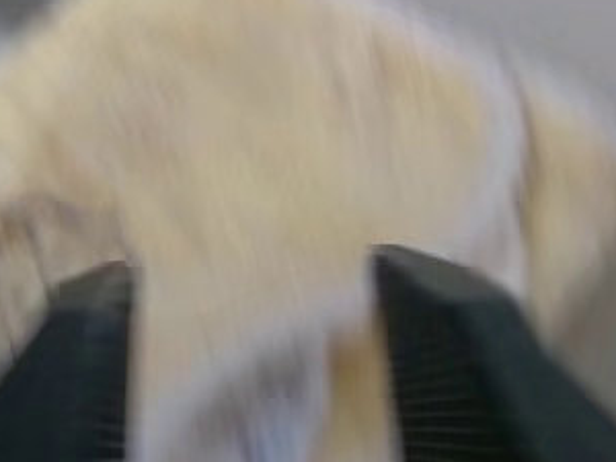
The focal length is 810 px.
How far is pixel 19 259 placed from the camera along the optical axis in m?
0.21

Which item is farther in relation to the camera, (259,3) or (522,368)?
(259,3)

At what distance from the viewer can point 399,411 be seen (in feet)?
0.30

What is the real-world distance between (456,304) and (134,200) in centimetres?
14.2

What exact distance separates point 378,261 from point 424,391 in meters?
0.02

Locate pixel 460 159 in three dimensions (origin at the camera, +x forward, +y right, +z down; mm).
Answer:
(190, 34, -16)

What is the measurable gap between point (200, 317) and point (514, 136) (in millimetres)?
81

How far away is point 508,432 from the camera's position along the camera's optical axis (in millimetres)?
67

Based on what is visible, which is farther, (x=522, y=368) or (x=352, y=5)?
(x=352, y=5)

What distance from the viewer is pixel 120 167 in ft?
0.70

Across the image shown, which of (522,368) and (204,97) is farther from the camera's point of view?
(204,97)

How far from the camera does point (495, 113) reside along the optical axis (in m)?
0.19

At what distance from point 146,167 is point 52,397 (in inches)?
5.96

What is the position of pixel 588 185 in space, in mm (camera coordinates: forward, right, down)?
(182, 59, -10)

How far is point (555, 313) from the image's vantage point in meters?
0.17

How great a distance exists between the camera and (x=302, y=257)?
186mm

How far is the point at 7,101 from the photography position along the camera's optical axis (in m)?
0.24

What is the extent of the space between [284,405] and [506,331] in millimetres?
99

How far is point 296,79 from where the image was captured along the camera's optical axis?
21.4cm

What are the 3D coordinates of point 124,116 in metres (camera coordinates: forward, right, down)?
(0.224, -0.052, -0.032)

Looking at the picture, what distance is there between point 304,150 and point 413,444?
12.3 cm
